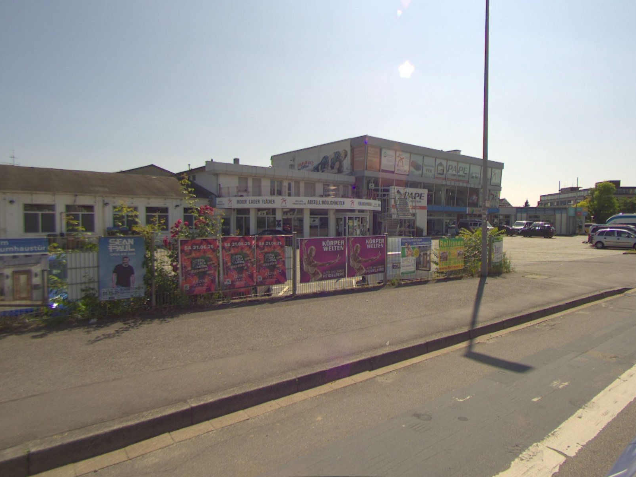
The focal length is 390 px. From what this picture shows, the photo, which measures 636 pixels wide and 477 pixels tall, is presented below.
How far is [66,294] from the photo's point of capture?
17.8ft

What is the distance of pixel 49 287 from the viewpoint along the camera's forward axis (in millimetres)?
5253

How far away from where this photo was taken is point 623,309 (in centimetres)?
779

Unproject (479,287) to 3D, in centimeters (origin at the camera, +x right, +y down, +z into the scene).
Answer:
(378, 111, 905)

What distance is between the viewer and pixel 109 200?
29.7 metres

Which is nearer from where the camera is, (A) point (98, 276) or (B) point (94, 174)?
(A) point (98, 276)

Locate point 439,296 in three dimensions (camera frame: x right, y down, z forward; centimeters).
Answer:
(243, 111, 774)

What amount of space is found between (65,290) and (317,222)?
27.2 metres

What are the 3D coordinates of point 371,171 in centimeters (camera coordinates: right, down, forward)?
(580, -697, 4266)

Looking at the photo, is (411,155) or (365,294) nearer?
(365,294)

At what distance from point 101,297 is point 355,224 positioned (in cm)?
2722

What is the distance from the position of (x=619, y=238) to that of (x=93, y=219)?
40.5m

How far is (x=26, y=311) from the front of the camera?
5748 millimetres

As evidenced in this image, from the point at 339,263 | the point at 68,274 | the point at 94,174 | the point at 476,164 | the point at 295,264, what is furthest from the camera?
the point at 476,164

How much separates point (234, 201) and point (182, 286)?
26290mm

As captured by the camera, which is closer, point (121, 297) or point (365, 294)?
point (121, 297)

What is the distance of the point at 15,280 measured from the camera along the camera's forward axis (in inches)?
197

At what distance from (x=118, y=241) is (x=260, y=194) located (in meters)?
25.8

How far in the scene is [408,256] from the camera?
9.47 m

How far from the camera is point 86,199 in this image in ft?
94.4

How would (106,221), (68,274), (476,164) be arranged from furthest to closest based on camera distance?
(476,164)
(106,221)
(68,274)

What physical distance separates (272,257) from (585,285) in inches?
329

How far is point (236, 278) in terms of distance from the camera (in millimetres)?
6713
